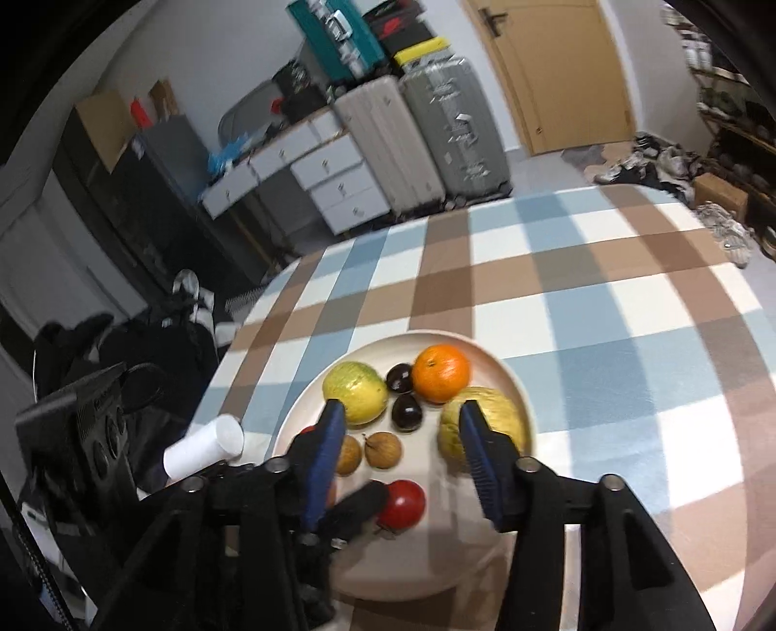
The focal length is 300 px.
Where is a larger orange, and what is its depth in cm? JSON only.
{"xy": [440, 371], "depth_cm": 19.6}
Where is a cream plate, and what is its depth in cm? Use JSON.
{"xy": [454, 539], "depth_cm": 14.7}
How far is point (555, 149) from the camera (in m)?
1.49
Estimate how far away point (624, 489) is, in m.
0.06
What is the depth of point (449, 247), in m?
0.35
